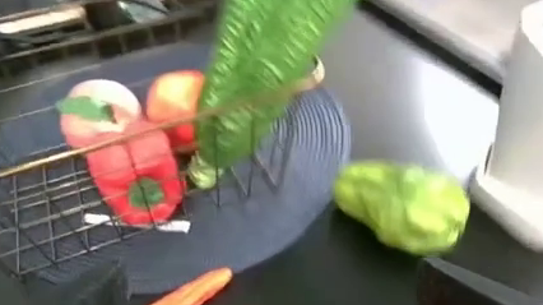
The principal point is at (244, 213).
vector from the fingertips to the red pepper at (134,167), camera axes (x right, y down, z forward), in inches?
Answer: (-3.5, -1.9, 7.8)
